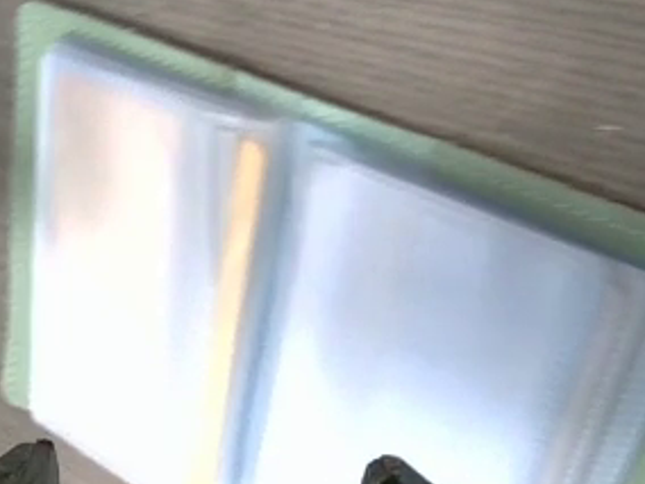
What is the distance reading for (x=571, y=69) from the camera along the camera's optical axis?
160 millimetres

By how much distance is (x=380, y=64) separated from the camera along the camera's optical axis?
0.586 ft

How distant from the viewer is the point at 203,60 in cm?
20.1

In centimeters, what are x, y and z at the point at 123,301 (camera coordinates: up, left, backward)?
(-1.3, 4.5, -21.8)

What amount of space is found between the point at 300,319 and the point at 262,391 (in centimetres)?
2.0

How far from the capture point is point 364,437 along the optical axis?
19.1cm

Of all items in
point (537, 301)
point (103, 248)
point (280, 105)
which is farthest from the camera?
point (103, 248)

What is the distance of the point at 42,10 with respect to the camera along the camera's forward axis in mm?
223

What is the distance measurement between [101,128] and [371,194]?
6.6 centimetres

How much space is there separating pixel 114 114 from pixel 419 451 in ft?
0.306

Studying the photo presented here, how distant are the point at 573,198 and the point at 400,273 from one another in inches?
1.28

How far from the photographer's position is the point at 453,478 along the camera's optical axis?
0.601 ft

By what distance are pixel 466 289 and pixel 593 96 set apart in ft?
0.123

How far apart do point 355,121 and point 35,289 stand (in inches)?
3.90

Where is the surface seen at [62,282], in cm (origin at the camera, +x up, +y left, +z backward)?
(-1.0, 6.2, -22.9)

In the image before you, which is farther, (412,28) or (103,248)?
(103,248)

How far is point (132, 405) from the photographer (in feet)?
0.735

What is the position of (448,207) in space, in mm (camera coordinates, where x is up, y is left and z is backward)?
(5, -21, -169)

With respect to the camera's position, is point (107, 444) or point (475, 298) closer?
point (475, 298)

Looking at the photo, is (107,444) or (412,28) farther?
(107,444)

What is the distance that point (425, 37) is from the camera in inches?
6.79

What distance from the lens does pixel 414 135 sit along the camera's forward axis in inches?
7.00

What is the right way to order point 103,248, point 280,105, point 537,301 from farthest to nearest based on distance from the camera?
point 103,248, point 280,105, point 537,301
